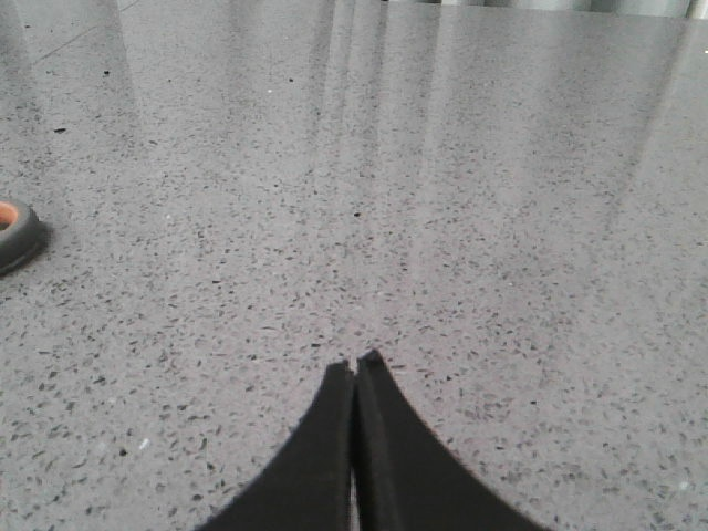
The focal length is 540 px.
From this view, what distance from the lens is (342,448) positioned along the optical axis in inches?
3.14

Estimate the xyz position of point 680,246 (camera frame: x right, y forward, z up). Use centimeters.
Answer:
(14.1, 23.9, 0.3)

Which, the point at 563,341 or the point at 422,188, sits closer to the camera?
the point at 563,341

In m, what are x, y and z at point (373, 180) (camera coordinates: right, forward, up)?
(0.008, 0.271, 0.037)

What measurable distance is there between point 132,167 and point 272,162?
6.9 centimetres

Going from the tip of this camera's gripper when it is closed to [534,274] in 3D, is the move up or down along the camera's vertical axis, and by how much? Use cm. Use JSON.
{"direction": "up", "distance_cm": 2.3}

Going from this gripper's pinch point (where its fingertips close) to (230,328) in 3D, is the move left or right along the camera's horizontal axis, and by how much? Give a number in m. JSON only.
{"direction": "left", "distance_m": 0.045}

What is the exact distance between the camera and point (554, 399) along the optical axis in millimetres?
169

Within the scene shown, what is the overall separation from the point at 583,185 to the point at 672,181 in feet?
0.162

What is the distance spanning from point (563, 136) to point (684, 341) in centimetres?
16.6

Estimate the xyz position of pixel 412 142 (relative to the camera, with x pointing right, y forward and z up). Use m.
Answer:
(0.031, 0.309, 0.064)

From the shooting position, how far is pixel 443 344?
0.186 metres

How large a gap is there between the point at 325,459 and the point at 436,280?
0.142 m

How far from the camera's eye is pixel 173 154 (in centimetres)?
28.5

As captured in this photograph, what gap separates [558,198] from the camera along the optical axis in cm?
26.6

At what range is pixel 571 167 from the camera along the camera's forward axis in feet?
0.960

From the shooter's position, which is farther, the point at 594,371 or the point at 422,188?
the point at 422,188

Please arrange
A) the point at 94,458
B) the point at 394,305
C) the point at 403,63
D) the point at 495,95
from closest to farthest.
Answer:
1. the point at 94,458
2. the point at 394,305
3. the point at 495,95
4. the point at 403,63

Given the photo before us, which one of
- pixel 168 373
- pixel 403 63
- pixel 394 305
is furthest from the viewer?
pixel 403 63

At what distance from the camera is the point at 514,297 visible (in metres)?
0.207

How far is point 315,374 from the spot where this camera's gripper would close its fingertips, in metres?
0.058

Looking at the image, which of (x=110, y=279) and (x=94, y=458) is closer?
(x=94, y=458)

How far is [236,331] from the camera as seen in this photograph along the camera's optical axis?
18.7 centimetres

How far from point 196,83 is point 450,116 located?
171 millimetres

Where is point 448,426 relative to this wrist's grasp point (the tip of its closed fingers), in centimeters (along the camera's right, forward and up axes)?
(2.6, 4.3, -1.9)

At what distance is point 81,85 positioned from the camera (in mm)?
354

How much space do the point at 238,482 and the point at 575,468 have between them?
9.2 centimetres
